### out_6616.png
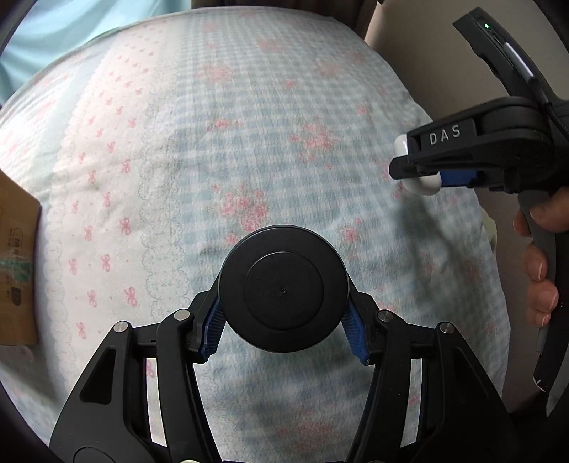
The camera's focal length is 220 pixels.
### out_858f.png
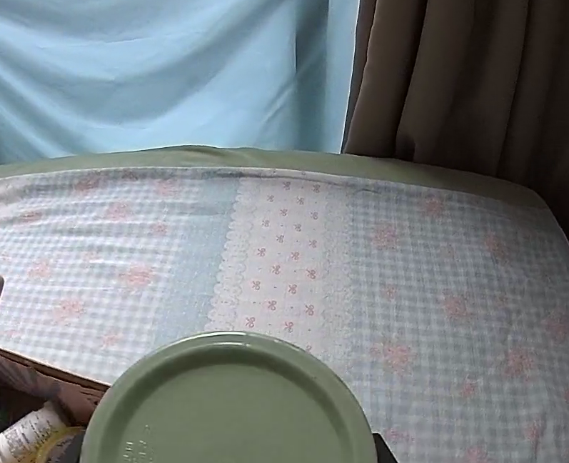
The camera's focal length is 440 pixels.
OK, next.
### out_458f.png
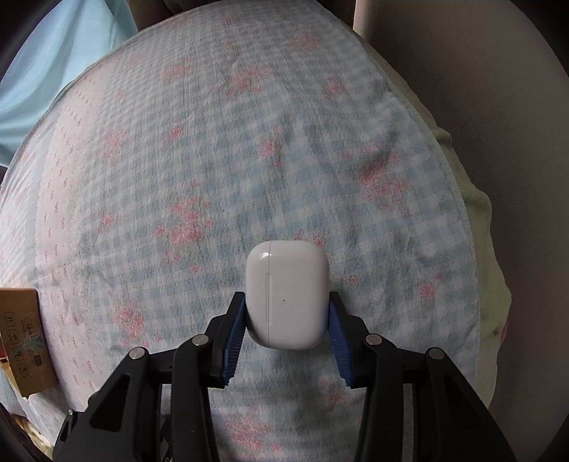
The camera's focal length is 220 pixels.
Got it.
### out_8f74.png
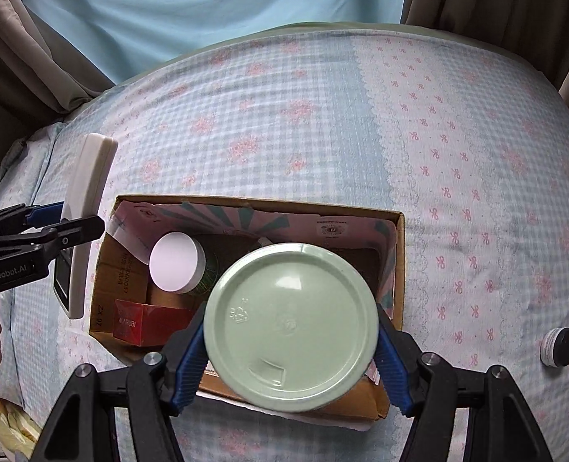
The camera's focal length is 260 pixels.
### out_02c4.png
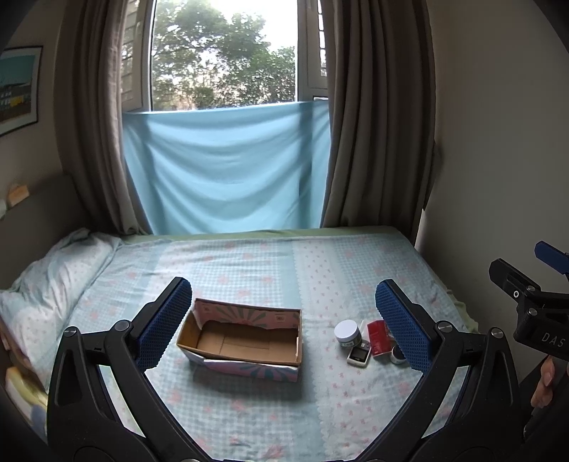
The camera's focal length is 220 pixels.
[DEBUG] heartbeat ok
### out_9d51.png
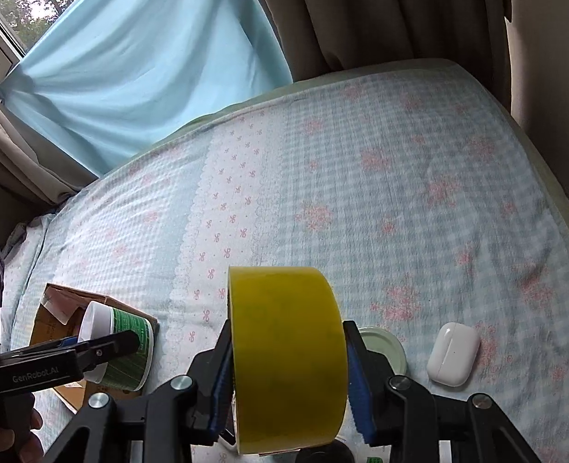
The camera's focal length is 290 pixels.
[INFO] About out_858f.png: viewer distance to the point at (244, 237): 0.651 m.
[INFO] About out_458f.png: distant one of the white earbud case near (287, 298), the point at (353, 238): The point at (353, 238).
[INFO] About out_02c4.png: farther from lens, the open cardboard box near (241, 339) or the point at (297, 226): The point at (297, 226).
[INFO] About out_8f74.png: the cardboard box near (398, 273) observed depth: 0.179 m.
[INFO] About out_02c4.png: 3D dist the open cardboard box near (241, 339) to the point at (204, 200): 0.883 m.
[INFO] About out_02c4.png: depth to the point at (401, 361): 0.447 m.
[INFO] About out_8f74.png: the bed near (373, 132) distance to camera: 0.336 m.
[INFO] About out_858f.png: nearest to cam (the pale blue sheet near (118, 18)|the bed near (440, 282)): The bed.
